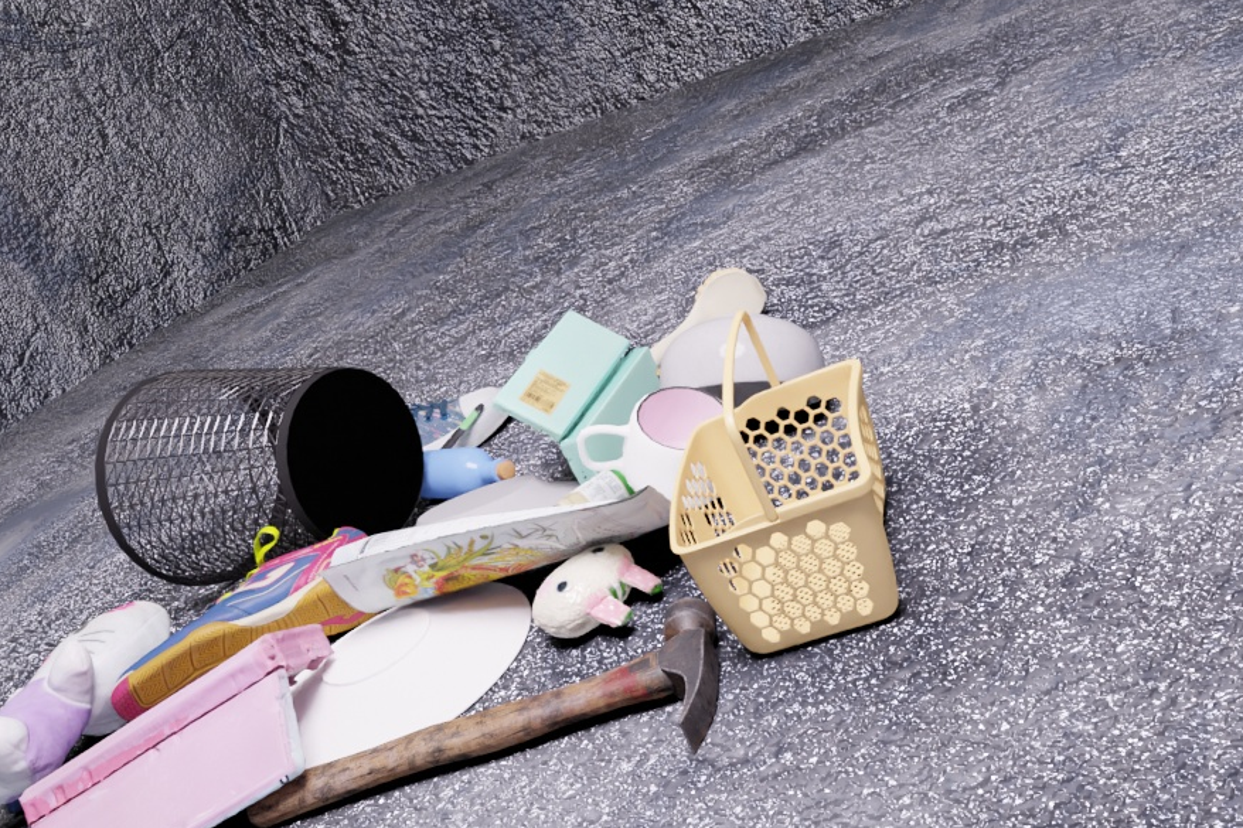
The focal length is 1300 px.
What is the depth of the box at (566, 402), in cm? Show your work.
Edges: (650, 349), (562, 456)
Real size ≈ 12.1 cm
Apparent size = √((650 - 562)² + (456 - 349)²) = 139 px
Distance from the camera = focal length × real size / apparent size = 1300 × 12.1 / 139 = 113.2 cm
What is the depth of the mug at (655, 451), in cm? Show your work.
Edges: (570, 496), (720, 404)
Real size ≈ 13.4 cm
Apparent size = √((720 - 570)² + (496 - 404)²) = 176 px
Distance from the camera = focal length × real size / apparent size = 1300 × 13.4 / 176 = 99.0 cm
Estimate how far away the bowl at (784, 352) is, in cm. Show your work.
Edges: (662, 387), (800, 327)
Real size ≈ 12.2 cm
Apparent size = √((800 - 662)² + (387 - 327)²) = 150 px
Distance from the camera = focal length × real size / apparent size = 1300 × 12.2 / 150 = 105.7 cm
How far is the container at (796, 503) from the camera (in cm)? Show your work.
Edges: (745, 311), (786, 649)
Real size ≈ 21.1 cm
Apparent size = √((786 - 745)² + (649 - 311)²) = 340 px
Distance from the camera = focal length × real size / apparent size = 1300 × 21.1 / 340 = 80.7 cm
